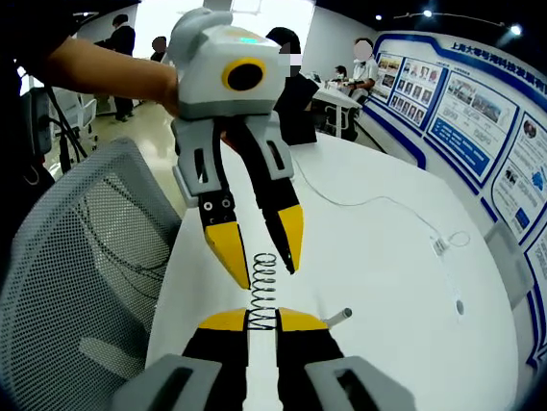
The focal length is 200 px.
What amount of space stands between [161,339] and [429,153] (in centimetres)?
306.9

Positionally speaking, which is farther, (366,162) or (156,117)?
(156,117)

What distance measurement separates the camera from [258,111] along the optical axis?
151 mm

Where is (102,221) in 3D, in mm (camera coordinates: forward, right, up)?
(183, -210, -18)

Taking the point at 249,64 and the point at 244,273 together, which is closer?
the point at 249,64

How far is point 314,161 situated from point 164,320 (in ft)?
1.677

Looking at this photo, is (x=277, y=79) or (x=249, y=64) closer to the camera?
(x=249, y=64)

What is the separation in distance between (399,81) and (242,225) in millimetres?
3879

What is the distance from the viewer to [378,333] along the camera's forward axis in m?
0.227

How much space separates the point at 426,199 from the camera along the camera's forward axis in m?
0.590

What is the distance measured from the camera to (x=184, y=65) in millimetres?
102

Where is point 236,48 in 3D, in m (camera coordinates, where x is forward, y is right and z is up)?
(0.089, -0.020, 0.090)

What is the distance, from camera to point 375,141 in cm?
344.9

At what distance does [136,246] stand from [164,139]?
223.2 cm

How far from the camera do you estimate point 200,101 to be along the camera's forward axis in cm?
11.7

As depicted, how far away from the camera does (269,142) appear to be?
15.7 centimetres

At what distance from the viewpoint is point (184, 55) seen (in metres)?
0.096
